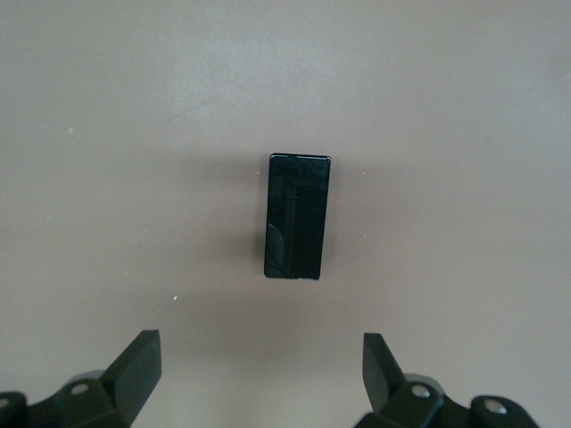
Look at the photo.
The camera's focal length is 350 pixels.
The phone located at (298,217) appears at a camera distance of 41.6 cm.
The surface at (353,114) appears at a camera distance of 39.9 cm.
The surface at (382,263) appears at a camera distance of 45.3 cm.
The surface at (276,209) appears at a camera distance of 41.2 cm.
The surface at (463,265) appears at a camera distance of 45.9 cm.
The surface at (338,256) appears at a camera distance of 44.7 cm.
